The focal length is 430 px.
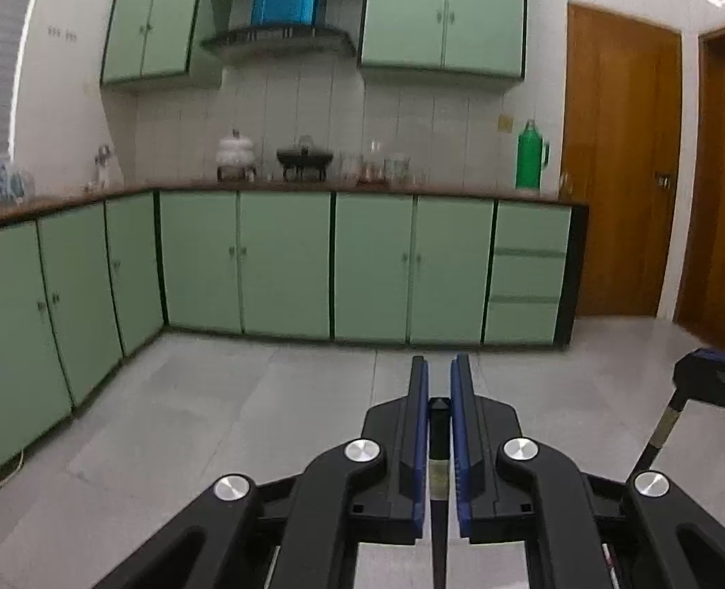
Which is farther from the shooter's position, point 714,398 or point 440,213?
point 440,213

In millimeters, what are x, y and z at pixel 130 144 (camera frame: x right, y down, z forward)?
(-1541, -904, 2317)

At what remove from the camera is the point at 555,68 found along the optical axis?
199.8cm

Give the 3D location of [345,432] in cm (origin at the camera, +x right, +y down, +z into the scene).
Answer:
(-7.1, 48.1, 142.4)

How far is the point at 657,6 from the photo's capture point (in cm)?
174.5

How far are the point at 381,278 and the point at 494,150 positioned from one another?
3.337ft

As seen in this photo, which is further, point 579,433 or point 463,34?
point 463,34

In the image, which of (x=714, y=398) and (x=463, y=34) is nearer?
(x=714, y=398)

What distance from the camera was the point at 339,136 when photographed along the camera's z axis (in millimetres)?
2262

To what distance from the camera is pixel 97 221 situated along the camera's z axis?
4.818ft

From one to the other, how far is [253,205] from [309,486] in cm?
193.1

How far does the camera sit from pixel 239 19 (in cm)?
208.2

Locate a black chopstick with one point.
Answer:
[438, 546]

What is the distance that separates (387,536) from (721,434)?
71.42 inches

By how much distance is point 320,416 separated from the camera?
1518 millimetres

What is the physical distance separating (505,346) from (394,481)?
2.10 meters

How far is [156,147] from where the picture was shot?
2367 millimetres

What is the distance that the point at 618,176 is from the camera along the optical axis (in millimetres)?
2151
